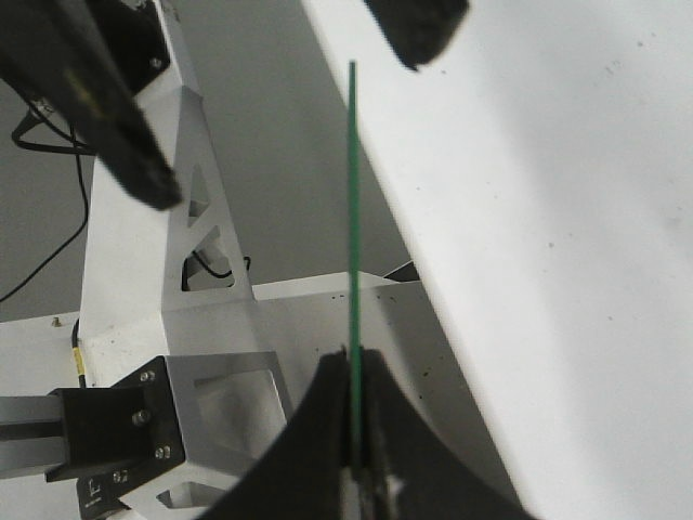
What's the z-distance of the surface at (518, 298) from the camera? About 25.0 centimetres
What distance separates the surface at (104, 273) from the camera? About 51.2 centimetres
Could you check which is nearer to the camera, the surface at (46, 404) or the surface at (607, 211)? The surface at (607, 211)
